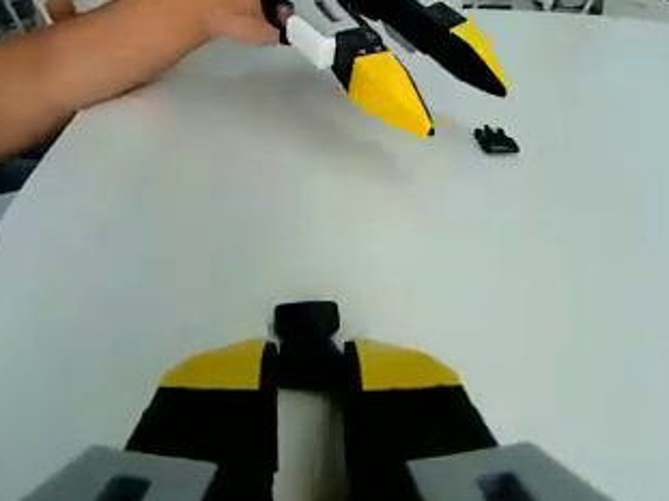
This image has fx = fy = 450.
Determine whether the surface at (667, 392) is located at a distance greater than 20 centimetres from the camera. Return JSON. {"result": false}
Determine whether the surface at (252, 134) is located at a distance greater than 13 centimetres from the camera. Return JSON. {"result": true}
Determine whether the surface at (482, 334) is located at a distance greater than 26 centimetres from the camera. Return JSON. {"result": false}
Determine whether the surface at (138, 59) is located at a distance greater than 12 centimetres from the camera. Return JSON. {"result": true}
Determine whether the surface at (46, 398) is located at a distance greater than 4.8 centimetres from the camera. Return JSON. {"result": true}
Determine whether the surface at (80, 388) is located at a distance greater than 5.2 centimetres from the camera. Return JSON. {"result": true}
